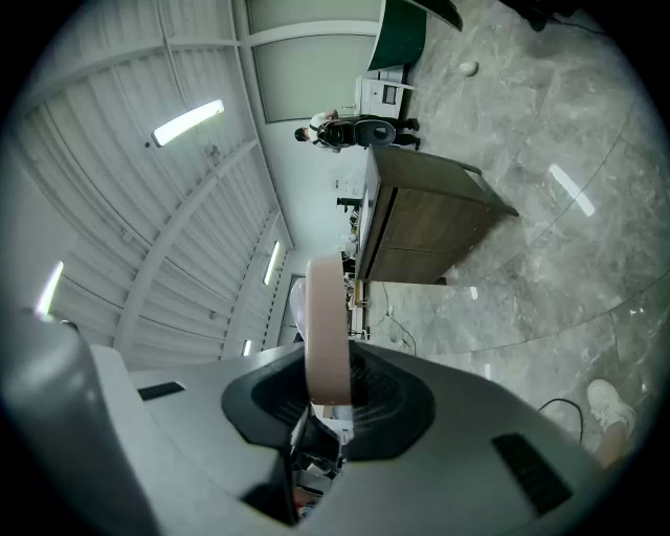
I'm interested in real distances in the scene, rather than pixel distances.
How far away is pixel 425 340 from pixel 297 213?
442.7 cm

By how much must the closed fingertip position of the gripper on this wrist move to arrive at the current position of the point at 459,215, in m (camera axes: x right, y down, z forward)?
(0.580, -0.299, 0.502)

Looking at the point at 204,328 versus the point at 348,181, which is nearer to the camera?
the point at 204,328

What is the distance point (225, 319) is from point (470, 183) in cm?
381.1

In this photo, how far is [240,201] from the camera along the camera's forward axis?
283.1cm

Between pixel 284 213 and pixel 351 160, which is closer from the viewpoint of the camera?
pixel 351 160

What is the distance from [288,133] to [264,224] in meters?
2.317

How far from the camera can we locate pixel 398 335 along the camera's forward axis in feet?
6.757

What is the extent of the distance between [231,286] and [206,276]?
2.395 feet

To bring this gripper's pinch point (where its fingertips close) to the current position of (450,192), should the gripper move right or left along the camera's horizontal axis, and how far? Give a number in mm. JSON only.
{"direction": "right", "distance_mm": 489}

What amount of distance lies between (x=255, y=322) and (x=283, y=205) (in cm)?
339.6

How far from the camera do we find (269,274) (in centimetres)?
368.2

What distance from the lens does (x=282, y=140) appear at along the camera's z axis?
2.765 m

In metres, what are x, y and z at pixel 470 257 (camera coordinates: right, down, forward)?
(0.942, -0.078, 0.912)

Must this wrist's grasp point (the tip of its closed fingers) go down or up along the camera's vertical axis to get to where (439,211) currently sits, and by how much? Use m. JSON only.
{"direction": "up", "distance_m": 0.306}

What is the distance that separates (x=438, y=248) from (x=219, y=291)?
3.213m

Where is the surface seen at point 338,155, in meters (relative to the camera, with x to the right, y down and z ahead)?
(0.063, -2.432, 3.002)

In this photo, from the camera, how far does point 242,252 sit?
3.148m

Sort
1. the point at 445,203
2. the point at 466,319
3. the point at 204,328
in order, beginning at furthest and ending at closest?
the point at 204,328
the point at 466,319
the point at 445,203

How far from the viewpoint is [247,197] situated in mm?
3062

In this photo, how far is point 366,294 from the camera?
4.391 m

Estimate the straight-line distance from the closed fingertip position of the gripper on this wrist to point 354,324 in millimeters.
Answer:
4823

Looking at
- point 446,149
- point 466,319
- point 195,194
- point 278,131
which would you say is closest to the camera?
point 466,319

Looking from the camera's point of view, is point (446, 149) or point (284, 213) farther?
point (284, 213)

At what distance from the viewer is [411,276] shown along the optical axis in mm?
1117

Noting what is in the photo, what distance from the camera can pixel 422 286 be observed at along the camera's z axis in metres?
1.595

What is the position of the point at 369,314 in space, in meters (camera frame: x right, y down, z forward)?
(0.900, 1.260, 4.149)
